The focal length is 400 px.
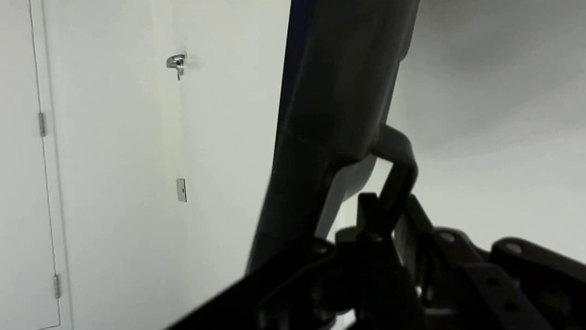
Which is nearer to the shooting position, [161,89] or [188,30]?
[188,30]

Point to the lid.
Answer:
(342, 70)

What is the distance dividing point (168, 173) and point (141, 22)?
81.4 centimetres

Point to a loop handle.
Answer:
[401, 150]

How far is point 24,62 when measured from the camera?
2010mm

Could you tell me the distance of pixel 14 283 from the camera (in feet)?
6.489

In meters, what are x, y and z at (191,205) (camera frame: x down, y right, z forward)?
(0.189, -0.468, 1.886)

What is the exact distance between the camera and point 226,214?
56.91 inches

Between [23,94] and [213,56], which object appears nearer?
[213,56]

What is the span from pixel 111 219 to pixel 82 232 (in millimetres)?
145

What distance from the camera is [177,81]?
1.876 meters

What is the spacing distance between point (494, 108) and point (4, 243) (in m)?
2.235

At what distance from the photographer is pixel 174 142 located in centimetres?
204.6

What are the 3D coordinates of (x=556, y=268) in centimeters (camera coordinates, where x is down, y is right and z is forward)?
(2.8, 7.2, 10.5)

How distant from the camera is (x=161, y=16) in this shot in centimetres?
204.8

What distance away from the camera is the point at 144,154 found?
2182 millimetres

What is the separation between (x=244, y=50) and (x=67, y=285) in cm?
162.1

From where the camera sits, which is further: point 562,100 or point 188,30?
point 188,30

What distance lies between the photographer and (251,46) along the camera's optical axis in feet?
3.657
